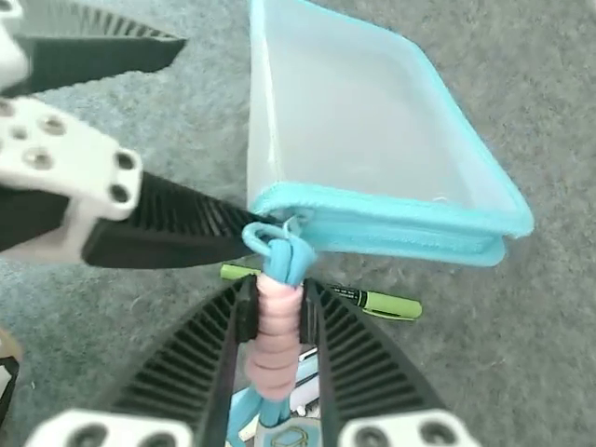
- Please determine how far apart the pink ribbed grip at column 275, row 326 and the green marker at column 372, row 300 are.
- 6.9 in
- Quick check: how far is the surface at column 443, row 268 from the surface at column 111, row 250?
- 10.2 in
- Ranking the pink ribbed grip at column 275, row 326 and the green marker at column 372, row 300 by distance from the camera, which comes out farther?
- the green marker
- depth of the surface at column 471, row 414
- 11.7 in
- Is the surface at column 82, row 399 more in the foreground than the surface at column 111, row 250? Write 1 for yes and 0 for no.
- 0
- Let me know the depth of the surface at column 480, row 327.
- 12.2 in
